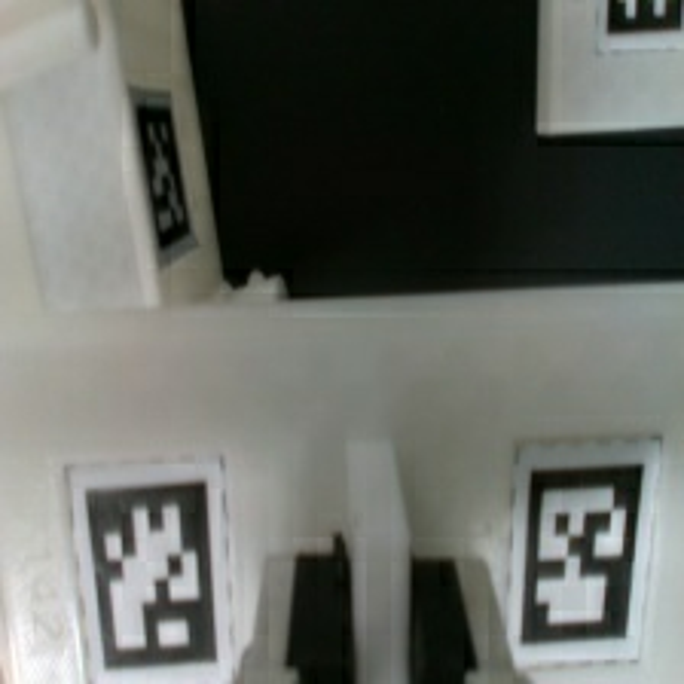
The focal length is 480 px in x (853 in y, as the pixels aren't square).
Could you estimate how far pixel (575, 83) is from the camera?
A: 20 centimeters B: 29 centimeters C: 14 centimeters
=> C
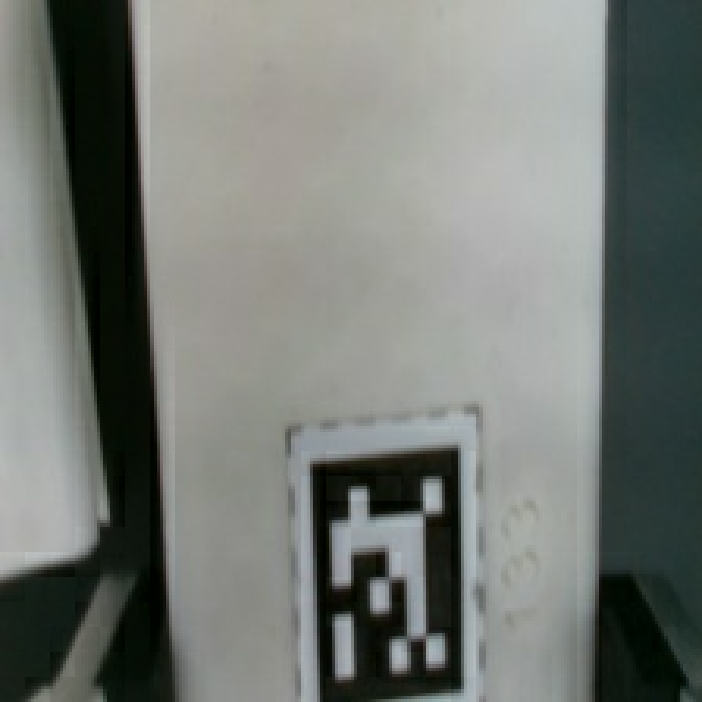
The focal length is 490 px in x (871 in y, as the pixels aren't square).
Could you estimate how far pixel (622, 293) is from the camera?
A: 27 centimeters B: 53 centimeters C: 13 centimeters
=> C
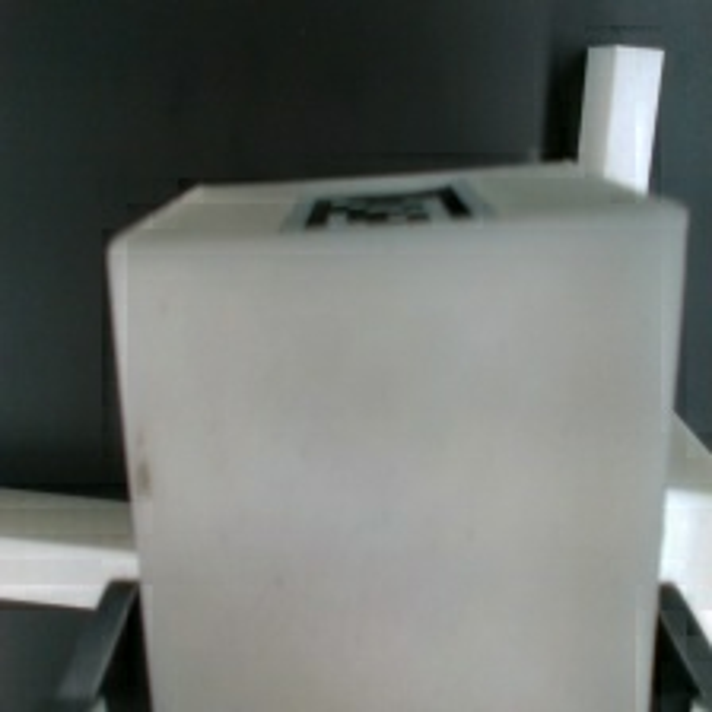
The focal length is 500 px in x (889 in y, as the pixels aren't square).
Could you estimate how far pixel (328, 90) is from the camera?
A: 12 centimeters B: 25 centimeters
=> B
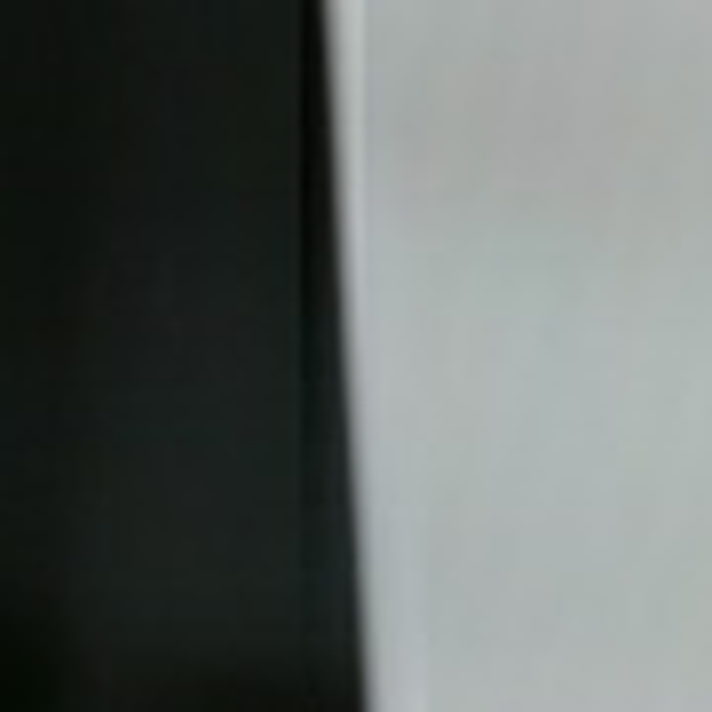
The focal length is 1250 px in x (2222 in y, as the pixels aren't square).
Could you estimate how far pixel (628, 35) is from the camera?
A: 55 centimeters B: 25 centimeters C: 12 centimeters
=> C
